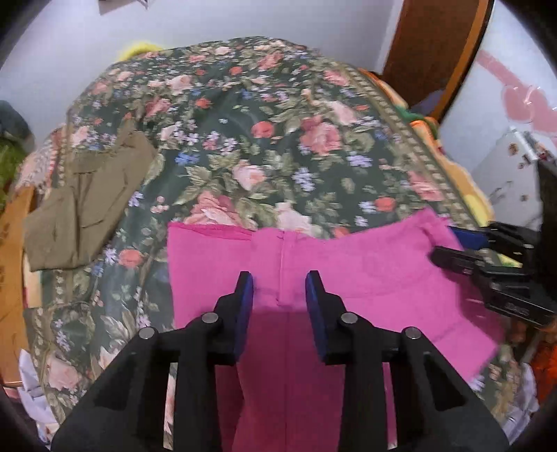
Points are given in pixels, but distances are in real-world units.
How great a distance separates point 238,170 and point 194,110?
0.10 metres

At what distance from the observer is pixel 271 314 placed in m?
0.11

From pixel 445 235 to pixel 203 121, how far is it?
0.29m

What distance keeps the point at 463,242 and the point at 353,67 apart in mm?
436

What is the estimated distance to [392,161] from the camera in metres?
0.24

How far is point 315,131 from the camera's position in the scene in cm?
24.2

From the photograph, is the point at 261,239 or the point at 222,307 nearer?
the point at 222,307

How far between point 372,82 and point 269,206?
385 mm

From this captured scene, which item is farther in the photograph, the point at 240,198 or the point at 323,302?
the point at 240,198

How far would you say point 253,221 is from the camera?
17.6 cm

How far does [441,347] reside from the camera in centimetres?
11.0

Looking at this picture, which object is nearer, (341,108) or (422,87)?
(341,108)

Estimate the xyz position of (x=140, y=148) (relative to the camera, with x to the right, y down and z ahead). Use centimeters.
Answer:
(-19.7, -10.7, 24.2)

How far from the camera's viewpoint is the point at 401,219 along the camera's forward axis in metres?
0.20

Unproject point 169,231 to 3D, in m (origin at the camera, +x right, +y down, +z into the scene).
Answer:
(-0.077, 0.005, 0.135)

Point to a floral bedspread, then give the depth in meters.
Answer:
(244, 146), 0.218 meters

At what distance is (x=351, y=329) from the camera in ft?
0.23

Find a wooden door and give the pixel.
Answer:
(432, 45)

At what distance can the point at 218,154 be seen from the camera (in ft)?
0.68
